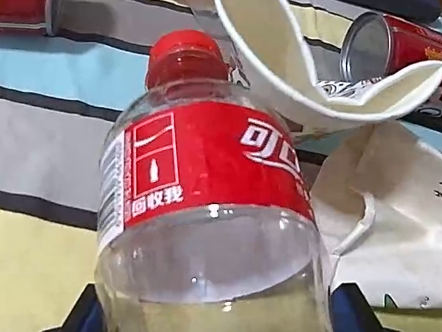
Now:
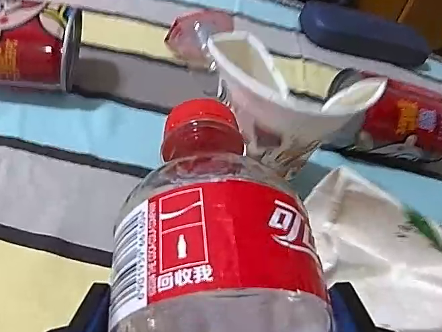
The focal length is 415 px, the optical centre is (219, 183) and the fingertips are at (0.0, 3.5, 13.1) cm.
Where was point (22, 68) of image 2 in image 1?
[2, 7]
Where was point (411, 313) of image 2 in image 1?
out of view
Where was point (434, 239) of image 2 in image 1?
out of view
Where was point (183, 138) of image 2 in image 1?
[164, 68]
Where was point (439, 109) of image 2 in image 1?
out of view
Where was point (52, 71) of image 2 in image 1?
[36, 9]
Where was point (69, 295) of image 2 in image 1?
[52, 263]
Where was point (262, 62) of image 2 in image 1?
[277, 3]
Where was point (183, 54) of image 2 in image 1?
out of view
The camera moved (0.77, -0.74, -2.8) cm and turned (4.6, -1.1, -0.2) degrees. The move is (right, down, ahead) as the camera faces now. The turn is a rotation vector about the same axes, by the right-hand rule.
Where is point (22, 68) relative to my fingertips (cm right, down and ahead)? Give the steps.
Same point in image 1: (2, 7)
Lens distortion: too large to triangulate
Estimated depth: about 18.8 cm
Right of the camera: about -10.0 cm
Down from the camera: about -5.9 cm
From the fingertips = (right, down, depth) - fingertips = (-10.0, -5.9, 18.8) - (0.0, 3.5, 13.1) = (-10.0, -9.4, 5.7) cm
Would the fingertips close on that exact spot? no
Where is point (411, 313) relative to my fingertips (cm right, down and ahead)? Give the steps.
Same point in image 1: out of view, so can't triangulate
Estimated depth: about 16.2 cm
Right of the camera: about 8.4 cm
Down from the camera: about 5.7 cm
From the fingertips = (right, down, depth) - fingertips = (8.4, 5.7, 16.2) - (0.0, 3.5, 13.1) = (8.4, 2.2, 3.1) cm
Would the fingertips close on that exact spot? no
